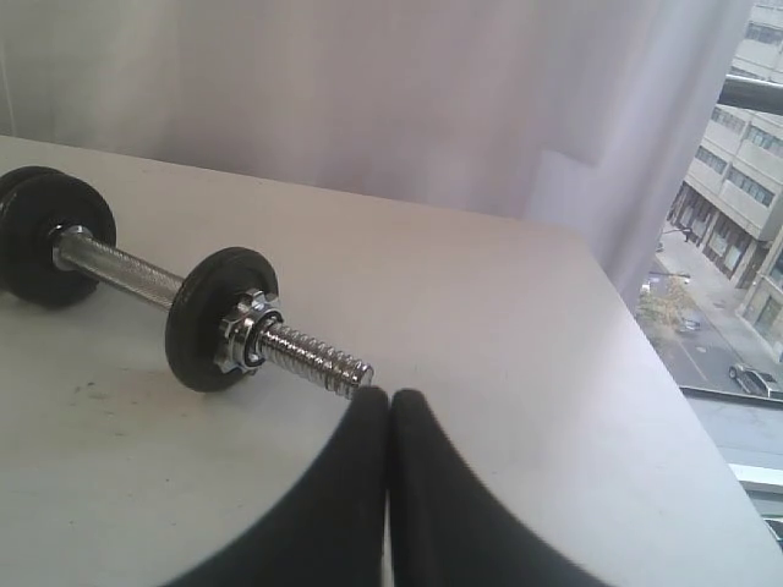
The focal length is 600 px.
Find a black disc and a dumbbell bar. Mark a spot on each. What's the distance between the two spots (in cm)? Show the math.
Black disc: at (235, 269), depth ≈ 37.5 cm
Dumbbell bar: at (226, 329), depth ≈ 36.7 cm
Difference across the image ≈ 3.7 cm
Depth difference = 37.5 - 36.7 = 0.8 cm
Distance = √(difference across the image² + depth difference²) = √(3.7² + 0.8²) = 3.8 cm
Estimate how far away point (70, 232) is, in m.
0.43
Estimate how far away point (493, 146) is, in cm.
75.7
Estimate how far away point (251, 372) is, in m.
0.40
